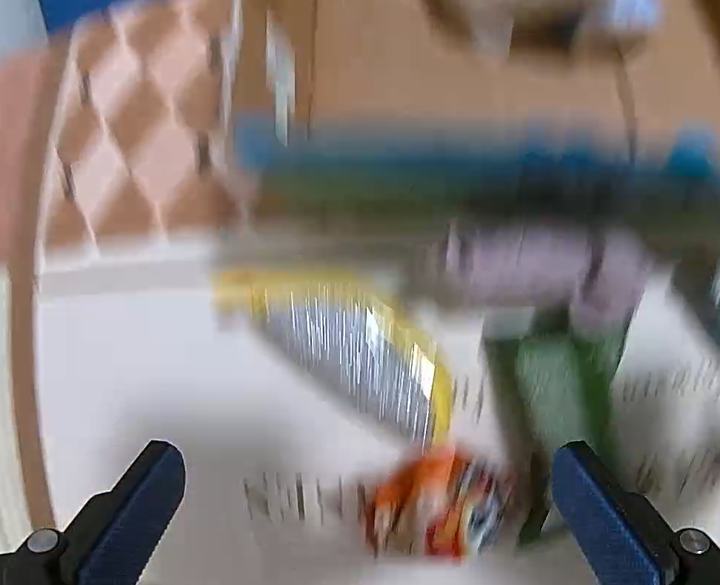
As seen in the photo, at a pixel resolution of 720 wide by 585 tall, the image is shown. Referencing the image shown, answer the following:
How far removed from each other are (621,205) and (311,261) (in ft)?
0.535

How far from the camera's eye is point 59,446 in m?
0.266

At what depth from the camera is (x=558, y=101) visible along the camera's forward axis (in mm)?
237

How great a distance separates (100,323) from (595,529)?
0.968 ft

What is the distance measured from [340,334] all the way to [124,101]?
23.9 cm

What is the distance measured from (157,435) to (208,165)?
0.173 m

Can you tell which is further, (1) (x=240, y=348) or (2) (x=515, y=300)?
(1) (x=240, y=348)

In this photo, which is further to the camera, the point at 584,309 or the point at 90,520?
the point at 584,309

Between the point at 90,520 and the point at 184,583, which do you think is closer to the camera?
the point at 90,520

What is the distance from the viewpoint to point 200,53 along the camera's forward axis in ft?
0.915

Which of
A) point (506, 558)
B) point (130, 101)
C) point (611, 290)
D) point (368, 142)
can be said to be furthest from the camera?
point (130, 101)

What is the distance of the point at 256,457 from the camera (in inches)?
9.78

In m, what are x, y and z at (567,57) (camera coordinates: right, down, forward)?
(0.130, -0.150, 0.238)

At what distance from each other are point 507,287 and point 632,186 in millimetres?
73

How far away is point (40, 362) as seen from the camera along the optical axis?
273mm

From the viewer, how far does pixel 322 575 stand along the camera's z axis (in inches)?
9.33

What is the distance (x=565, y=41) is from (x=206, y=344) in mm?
289

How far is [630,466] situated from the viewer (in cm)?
22.1

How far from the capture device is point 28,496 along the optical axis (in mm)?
266

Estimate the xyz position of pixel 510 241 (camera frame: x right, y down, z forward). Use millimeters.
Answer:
(68, -23, 196)

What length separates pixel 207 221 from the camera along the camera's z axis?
0.869ft

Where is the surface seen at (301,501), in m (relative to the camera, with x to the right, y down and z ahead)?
(-0.034, 0.121, 0.243)

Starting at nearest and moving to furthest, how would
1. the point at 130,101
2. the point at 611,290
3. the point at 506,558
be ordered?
the point at 611,290
the point at 506,558
the point at 130,101
